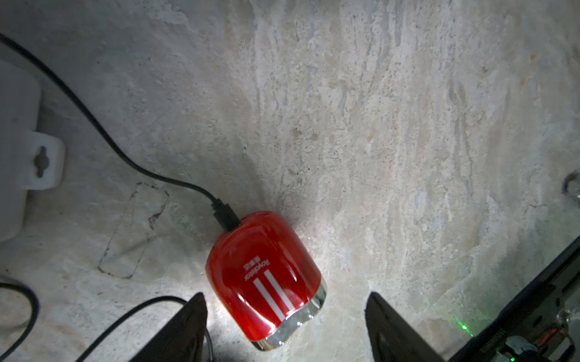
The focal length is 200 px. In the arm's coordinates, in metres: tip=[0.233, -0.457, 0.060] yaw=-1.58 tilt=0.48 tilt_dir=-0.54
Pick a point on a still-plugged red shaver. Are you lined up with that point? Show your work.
Still-plugged red shaver: at (263, 279)
Going straight down, the gripper lands at: (279, 282)
Offset right in the image ≈ -0.008 m
Offset up in the image ≈ 0.002 m
Image right, in the arm's axes = (cos(yaw), sin(yaw)) = (cos(-1.58), sin(-1.58)) = (-0.009, -1.000)
Image up, in the arm's axes = (-sin(yaw), cos(yaw)) = (1.000, -0.009)
Move = offset right * image right + offset up * image up = -0.008 * (-0.009, -1.000) + 0.002 * (1.000, -0.009) = (0.002, 0.008) m
New position = tip + move = (0.233, -0.457) + (0.002, 0.008) = (0.235, -0.449) m
Distance to move = sqrt(0.002^2 + 0.008^2) = 0.008 m
Lined up (within 0.02 m)? 0.008 < 0.02, so yes
